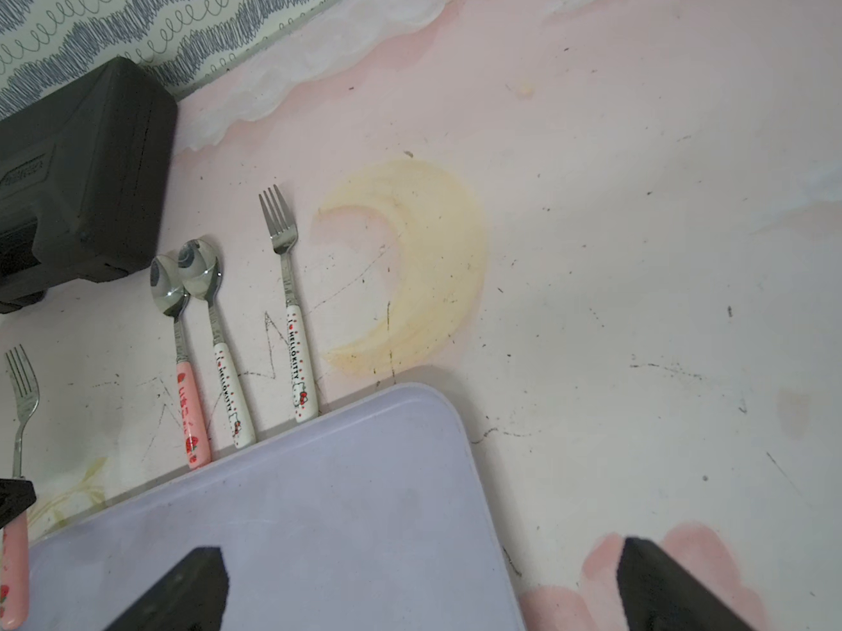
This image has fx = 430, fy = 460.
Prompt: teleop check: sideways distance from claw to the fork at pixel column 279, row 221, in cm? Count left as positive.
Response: 12

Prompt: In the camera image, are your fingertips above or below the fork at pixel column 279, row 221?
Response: below

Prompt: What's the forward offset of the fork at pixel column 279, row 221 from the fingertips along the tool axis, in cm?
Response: 29

